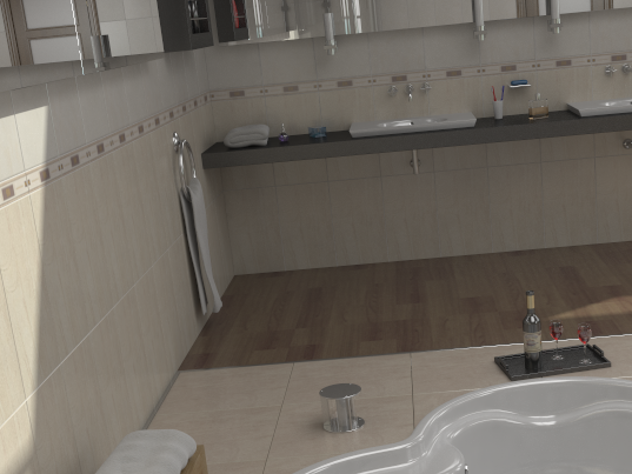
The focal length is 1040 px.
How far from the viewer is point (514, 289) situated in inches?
204

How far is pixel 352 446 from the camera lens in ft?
11.5

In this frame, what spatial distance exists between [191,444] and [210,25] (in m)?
2.78

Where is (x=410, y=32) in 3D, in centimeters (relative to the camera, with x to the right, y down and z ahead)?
(52, -112, 579)

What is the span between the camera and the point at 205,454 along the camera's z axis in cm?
357

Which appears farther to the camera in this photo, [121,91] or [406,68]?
[406,68]

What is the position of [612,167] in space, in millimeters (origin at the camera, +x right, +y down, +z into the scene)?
(1678, -394, 5857)

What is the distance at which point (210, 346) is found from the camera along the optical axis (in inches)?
189

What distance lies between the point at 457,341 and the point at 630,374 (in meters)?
0.85

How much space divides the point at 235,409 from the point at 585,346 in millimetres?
1379

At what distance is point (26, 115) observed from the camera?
9.98 ft

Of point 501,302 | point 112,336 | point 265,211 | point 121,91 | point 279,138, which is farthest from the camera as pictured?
point 265,211

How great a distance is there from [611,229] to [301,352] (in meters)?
2.29

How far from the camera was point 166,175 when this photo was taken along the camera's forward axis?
468cm

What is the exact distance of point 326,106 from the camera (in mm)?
5908

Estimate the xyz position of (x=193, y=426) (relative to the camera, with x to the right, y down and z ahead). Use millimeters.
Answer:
(-451, 700, 3849)

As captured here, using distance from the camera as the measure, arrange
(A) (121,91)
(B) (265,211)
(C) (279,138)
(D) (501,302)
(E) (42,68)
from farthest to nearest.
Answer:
1. (B) (265,211)
2. (C) (279,138)
3. (D) (501,302)
4. (A) (121,91)
5. (E) (42,68)

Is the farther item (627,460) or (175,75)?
(175,75)

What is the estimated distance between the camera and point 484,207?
5.96 metres

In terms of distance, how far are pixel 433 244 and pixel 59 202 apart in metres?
3.15

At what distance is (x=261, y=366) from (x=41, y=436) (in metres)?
1.65

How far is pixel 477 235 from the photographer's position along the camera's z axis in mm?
5998

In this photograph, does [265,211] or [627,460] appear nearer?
[627,460]
